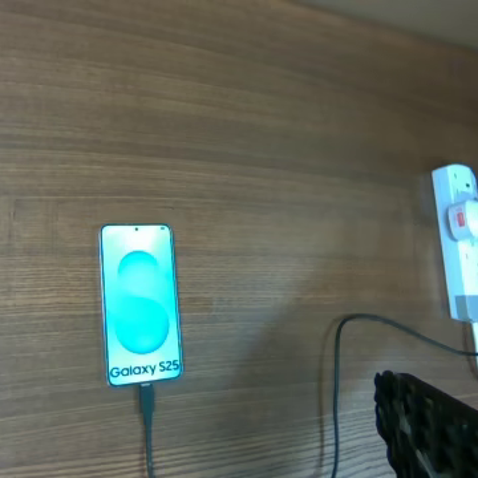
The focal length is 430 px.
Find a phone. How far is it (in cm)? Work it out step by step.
Position in the image: (142, 352)
Endpoints: (133, 225), (145, 381)
Size in pixels = sqrt((145 - 133)^2 + (381 - 225)^2) = 156 px
Actual size: about 14.3 cm
Depth = focal length * actual size / size in pixels = 430 * 14.3 / 156 = 39.4 cm
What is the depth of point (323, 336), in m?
0.471
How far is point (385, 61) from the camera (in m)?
0.594
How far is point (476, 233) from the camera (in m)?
0.522
